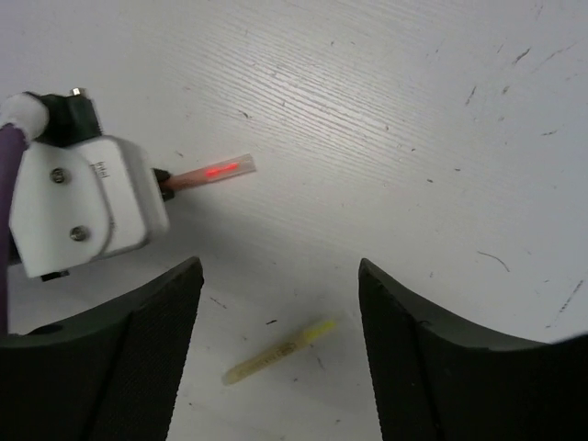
<question>Could you figure out which of pixel (342, 78) and pixel (87, 254) is farther away?</question>
<answer>The more distant is pixel (342, 78).</answer>
<question>Which is the far one, pixel (466, 419) or pixel (445, 137)?</question>
<answer>Pixel (445, 137) lies farther out.</answer>
<question>How far is it from pixel (87, 254) over to pixel (466, 419)?</question>
<answer>I get 5.1in.</answer>
<question>Looking at this photo, what's the depth of pixel (186, 164)?</question>
<answer>Roughly 11.4in.</answer>
<question>which of pixel (172, 91) and pixel (153, 211) does the camera see from farther away</question>
<answer>Pixel (172, 91), by depth.</answer>
